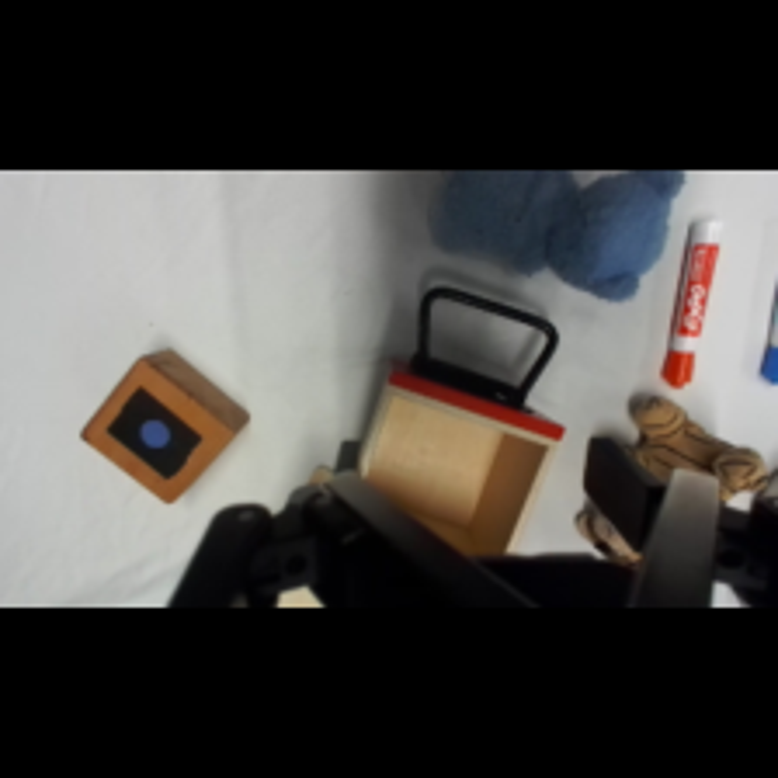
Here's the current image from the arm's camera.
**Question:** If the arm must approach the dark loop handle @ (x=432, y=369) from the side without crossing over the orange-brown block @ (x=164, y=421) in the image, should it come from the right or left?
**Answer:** Right

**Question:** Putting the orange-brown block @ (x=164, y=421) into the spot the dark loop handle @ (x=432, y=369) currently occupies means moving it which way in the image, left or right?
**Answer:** Right

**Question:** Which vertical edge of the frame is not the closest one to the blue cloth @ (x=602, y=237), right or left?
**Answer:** Left

